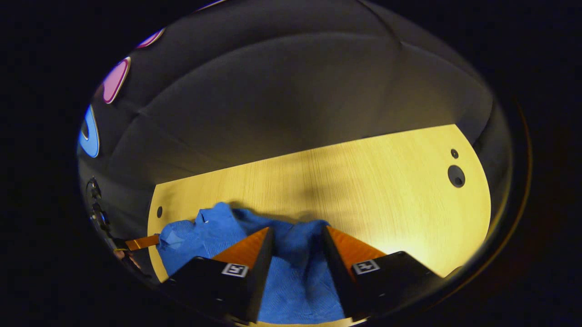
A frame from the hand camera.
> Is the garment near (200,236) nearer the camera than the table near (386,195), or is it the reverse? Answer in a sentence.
That would be the table.
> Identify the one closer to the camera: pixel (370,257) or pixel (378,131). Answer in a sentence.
That's pixel (370,257).
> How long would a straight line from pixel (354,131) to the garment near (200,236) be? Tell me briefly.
0.393 m or so.
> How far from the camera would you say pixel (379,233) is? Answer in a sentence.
Pixel (379,233) sits about 0.165 m away.
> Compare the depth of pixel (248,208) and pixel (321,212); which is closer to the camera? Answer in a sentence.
I'd say pixel (321,212).
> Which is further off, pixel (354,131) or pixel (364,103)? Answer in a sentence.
Pixel (354,131) is farther.
